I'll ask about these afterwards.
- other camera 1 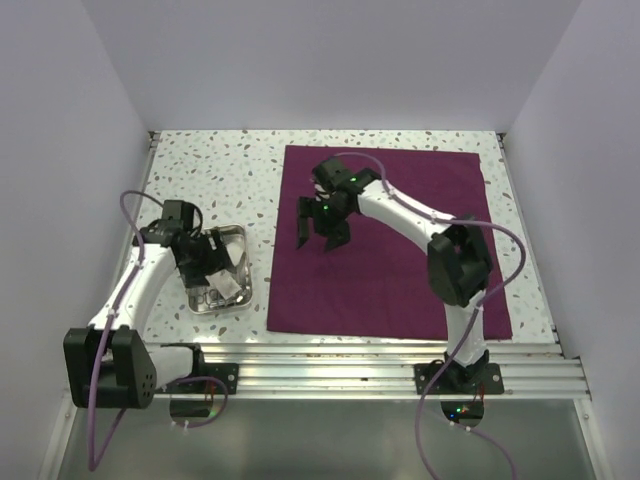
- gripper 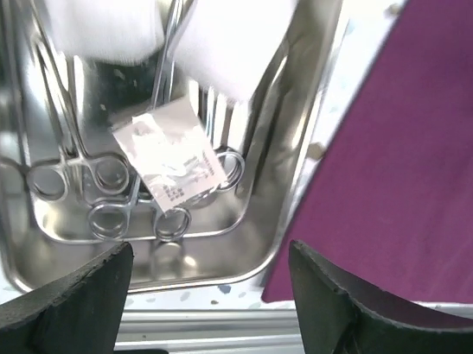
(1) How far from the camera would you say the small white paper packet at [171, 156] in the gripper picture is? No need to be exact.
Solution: Approximately 8 in.
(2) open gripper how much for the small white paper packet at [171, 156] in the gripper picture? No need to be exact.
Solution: Approximately 2 in.
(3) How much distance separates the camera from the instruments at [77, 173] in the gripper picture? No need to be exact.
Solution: Approximately 8 in.
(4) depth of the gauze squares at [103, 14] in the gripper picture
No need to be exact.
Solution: Approximately 7 in.
